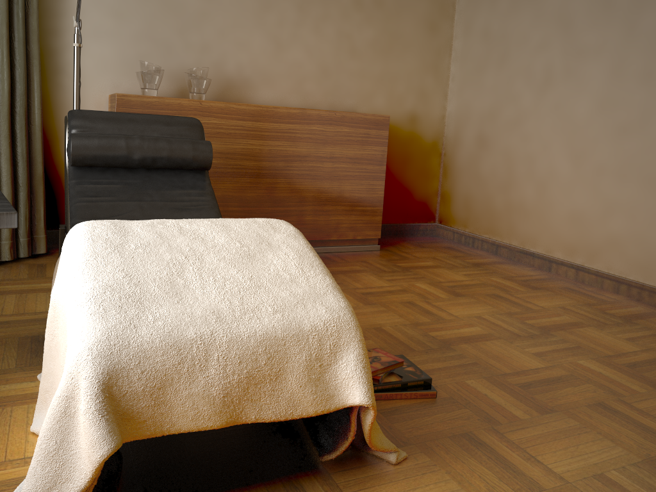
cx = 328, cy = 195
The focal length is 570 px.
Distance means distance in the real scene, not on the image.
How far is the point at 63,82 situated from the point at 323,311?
2.60m

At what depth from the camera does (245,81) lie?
3671 millimetres

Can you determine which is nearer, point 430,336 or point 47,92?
point 430,336

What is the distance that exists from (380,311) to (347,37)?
2.17m

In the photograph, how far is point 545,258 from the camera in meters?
3.51

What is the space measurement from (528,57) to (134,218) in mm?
2715

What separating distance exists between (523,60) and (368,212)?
142 cm

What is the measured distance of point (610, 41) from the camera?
10.2 feet

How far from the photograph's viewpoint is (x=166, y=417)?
108 cm

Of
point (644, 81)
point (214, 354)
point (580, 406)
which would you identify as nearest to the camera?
point (214, 354)

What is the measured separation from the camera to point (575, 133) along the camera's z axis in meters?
3.33

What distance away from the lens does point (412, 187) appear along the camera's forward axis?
4354 mm

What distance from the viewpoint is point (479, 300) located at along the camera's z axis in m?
2.77

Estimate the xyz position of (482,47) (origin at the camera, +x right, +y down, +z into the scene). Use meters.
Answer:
(1.10, -1.05, 4.05)

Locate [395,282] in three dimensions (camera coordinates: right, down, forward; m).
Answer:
(0.36, 0.46, 3.01)

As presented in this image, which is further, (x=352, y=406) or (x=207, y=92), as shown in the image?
(x=207, y=92)

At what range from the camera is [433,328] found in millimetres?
2321

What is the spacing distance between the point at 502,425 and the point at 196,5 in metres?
2.92

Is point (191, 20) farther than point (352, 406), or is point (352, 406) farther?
point (191, 20)

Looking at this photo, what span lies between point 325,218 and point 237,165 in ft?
2.19

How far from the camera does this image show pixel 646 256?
9.61ft

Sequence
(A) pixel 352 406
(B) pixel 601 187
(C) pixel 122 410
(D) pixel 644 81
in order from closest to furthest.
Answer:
1. (C) pixel 122 410
2. (A) pixel 352 406
3. (D) pixel 644 81
4. (B) pixel 601 187

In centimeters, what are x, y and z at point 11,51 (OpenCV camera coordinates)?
(-158, -72, 283)
